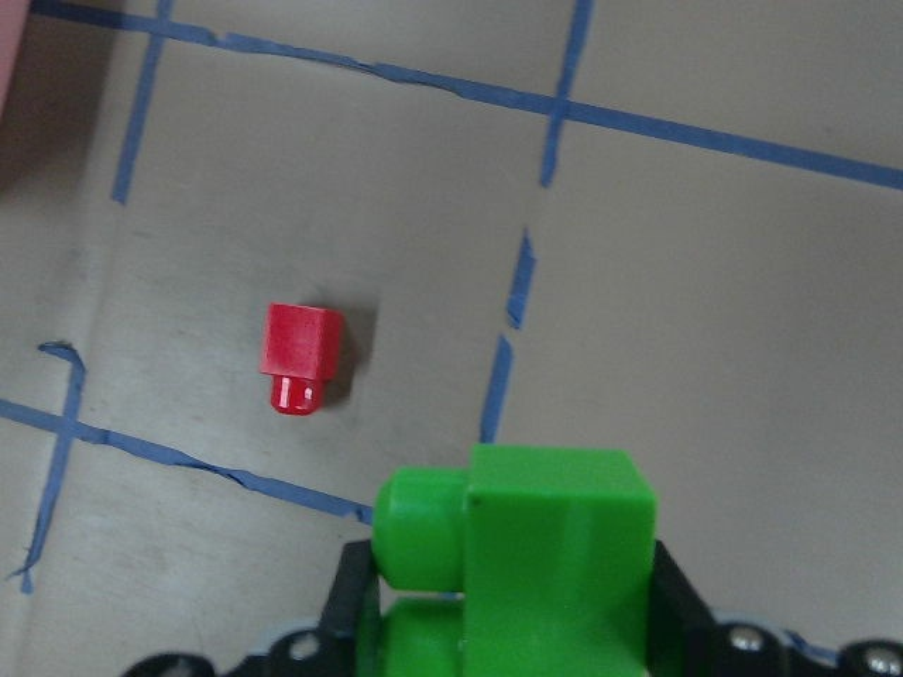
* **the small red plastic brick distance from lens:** 33.4 cm
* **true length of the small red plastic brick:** 5.6 cm
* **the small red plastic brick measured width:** 3.9 cm
